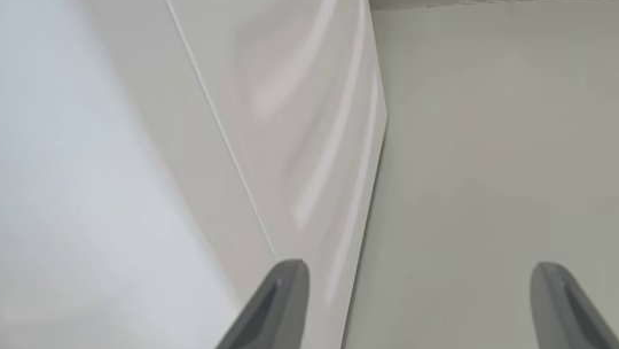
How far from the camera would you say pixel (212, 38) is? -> 30.9 centimeters.
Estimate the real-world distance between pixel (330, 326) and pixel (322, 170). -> 13.8 centimeters.
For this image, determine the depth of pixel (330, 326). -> 49.1 centimeters.
